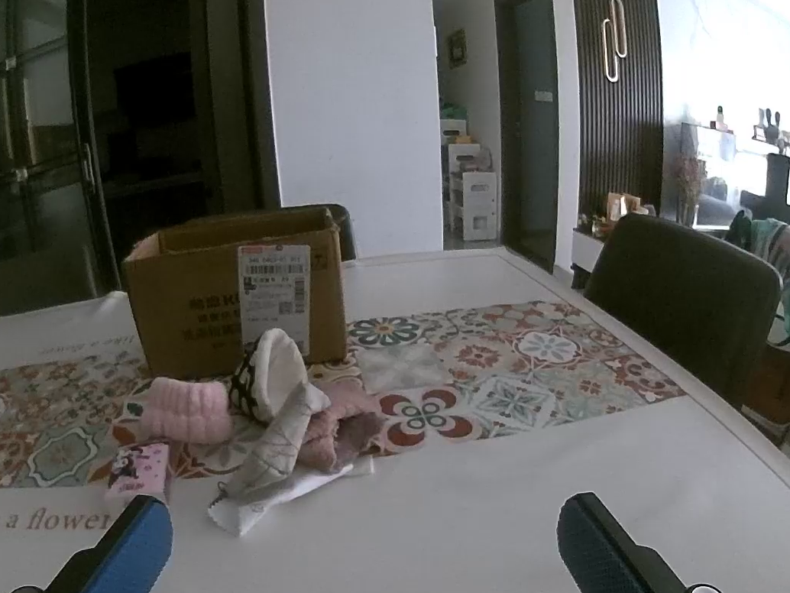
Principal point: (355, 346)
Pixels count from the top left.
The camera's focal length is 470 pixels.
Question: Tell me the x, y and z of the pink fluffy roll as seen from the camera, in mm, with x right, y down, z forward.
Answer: (-155, 44, 378)

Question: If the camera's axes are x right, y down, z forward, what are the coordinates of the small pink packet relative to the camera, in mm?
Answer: (-181, 88, 342)

